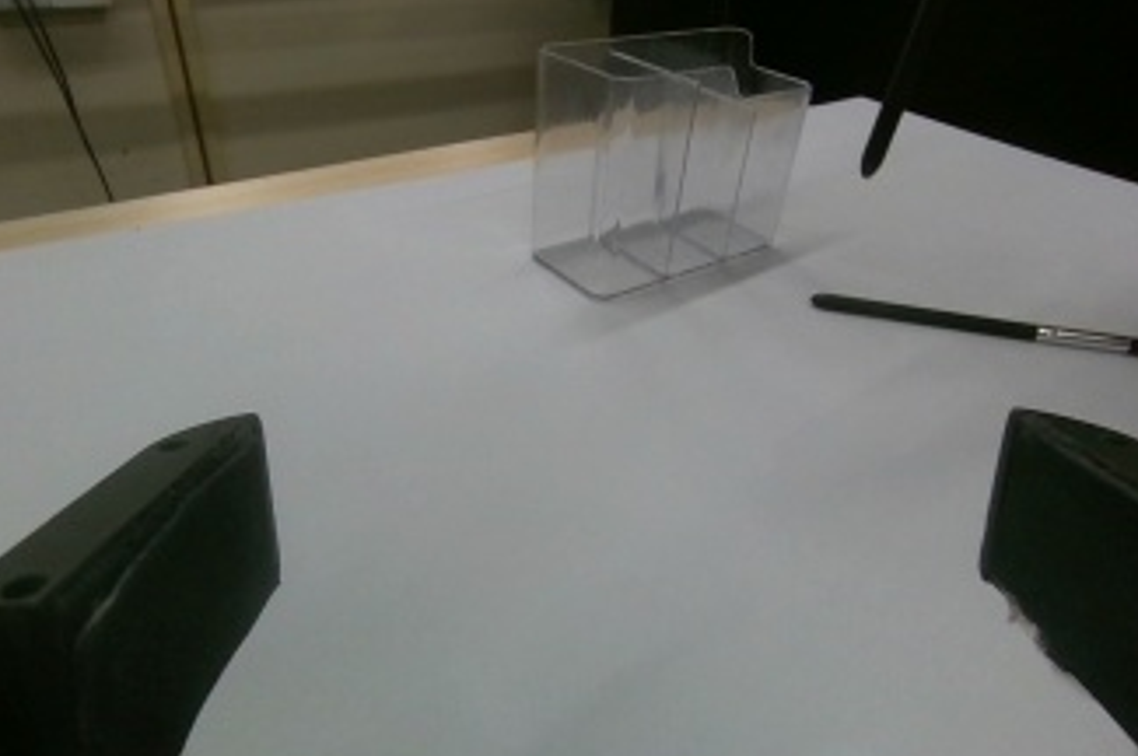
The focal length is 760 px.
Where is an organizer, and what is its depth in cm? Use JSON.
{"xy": [670, 120], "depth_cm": 31.7}
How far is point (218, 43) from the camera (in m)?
1.32
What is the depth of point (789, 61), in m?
1.21
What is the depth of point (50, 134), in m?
1.22
